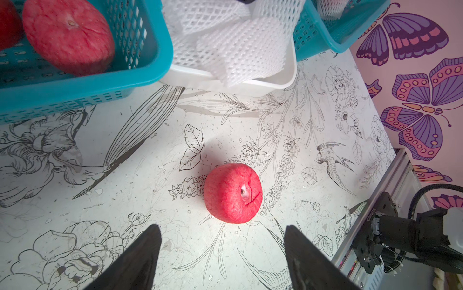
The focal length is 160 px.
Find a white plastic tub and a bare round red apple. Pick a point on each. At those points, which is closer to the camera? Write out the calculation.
White plastic tub: at (174, 77), depth ≈ 21.4 cm
Bare round red apple: at (232, 184), depth ≈ 18.4 cm
Comparison: 18.4 < 21.4
Closer: bare round red apple
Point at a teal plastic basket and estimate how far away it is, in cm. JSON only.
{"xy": [39, 91], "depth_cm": 10.1}
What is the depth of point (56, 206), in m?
0.17
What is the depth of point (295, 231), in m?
0.08
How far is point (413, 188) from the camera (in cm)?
51.0
